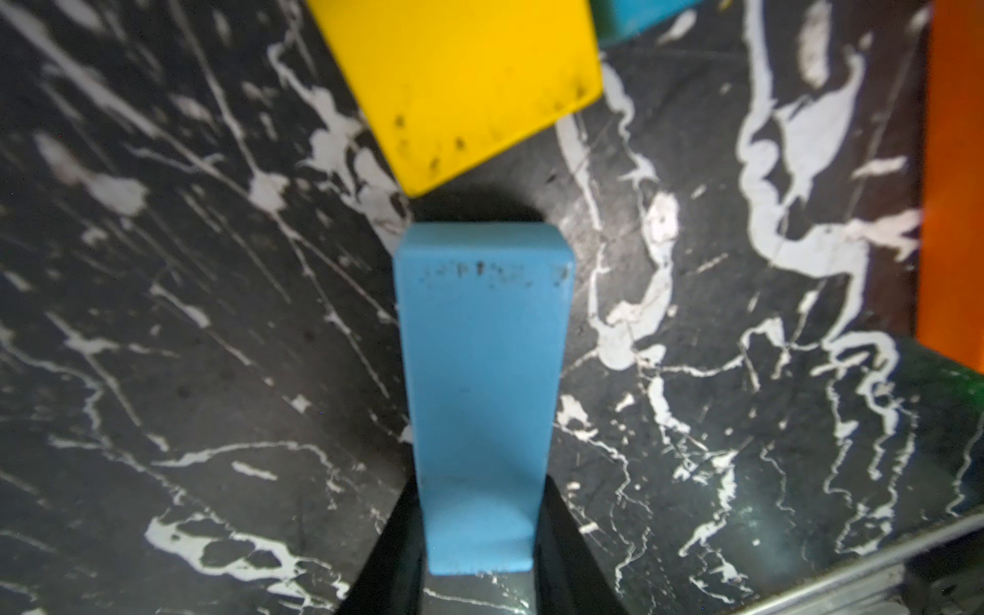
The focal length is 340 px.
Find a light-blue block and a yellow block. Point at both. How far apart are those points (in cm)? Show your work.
Light-blue block: at (483, 276), depth ≈ 5.4 cm
Yellow block: at (463, 73), depth ≈ 4.2 cm
Offset in the image plane ≈ 2.2 cm
Depth offset = 5.4 - 4.2 = 1.2 cm
Straight-line distance = sqrt(offset in the image plane^2 + depth offset^2) = sqrt(2.2^2 + 1.2^2) = 2.5 cm
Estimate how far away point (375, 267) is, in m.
0.07
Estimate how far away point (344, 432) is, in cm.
8.5
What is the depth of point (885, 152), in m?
0.07
